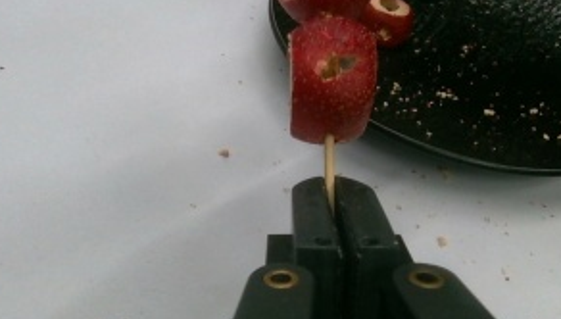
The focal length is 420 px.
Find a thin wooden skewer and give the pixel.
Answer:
[329, 160]

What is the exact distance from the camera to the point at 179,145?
184 mm

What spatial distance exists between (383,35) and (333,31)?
14.8cm

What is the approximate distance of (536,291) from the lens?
15.2cm

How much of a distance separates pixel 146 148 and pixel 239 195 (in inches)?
1.84

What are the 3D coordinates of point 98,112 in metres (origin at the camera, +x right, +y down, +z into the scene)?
(-0.083, -0.021, 0.194)

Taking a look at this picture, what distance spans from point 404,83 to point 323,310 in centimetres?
15.6

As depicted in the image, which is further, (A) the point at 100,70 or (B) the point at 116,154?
(A) the point at 100,70

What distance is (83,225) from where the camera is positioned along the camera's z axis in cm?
15.6

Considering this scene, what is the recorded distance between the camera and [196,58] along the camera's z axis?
0.22 meters

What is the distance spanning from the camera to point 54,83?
204 millimetres

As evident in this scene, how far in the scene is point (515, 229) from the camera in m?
0.17

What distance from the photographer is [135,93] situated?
0.20 m

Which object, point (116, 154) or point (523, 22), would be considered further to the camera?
point (523, 22)

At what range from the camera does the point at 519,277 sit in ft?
0.51

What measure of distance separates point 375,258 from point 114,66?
0.609 ft

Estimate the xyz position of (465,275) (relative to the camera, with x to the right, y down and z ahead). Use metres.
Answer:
(0.070, 0.044, 0.153)

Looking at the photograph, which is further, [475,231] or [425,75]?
[425,75]
